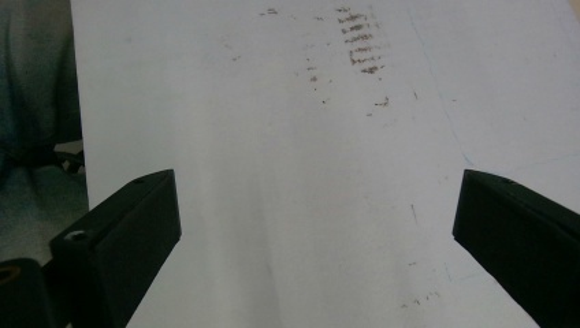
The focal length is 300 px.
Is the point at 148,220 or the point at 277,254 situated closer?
the point at 148,220

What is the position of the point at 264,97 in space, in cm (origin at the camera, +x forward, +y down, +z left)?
(24.7, -5.5, 2.1)

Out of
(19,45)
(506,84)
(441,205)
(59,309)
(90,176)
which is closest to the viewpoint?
(59,309)

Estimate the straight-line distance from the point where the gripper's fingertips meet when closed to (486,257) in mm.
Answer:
59

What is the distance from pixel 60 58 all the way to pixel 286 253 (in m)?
0.37

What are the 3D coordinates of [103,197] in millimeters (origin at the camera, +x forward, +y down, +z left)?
(210, 24, 132)

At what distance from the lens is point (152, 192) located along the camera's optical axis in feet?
0.26

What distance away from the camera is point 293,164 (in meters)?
0.24

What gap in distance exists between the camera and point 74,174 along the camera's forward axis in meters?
0.35

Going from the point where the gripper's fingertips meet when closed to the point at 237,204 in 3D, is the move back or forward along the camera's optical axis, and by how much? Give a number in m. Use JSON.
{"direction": "forward", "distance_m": 0.110}

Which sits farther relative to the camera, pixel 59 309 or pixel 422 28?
pixel 422 28

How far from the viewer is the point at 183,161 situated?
0.22m

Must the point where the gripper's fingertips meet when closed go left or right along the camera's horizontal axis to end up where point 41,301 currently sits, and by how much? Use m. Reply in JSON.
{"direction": "left", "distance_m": 0.051}

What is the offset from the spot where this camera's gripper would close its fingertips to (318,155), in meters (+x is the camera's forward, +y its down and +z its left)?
(0.129, -0.013, -0.014)

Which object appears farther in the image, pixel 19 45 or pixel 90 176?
pixel 19 45

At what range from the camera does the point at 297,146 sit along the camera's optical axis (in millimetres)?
240

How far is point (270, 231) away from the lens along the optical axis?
221 millimetres

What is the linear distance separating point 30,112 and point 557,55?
1.951 feet

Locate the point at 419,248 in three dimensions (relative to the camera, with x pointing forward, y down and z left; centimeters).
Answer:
(23.5, 6.7, -10.3)

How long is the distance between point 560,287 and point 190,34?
27.1cm

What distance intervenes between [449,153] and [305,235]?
147 millimetres

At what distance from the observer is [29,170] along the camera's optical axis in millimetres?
338

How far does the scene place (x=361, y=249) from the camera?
0.23 metres

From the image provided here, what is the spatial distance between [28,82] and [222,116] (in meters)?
0.28

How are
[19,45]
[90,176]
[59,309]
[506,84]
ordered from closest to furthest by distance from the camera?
[59,309] < [90,176] < [506,84] < [19,45]

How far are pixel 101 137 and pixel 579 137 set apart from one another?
1.394 feet

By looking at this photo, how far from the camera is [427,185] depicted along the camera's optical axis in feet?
0.82
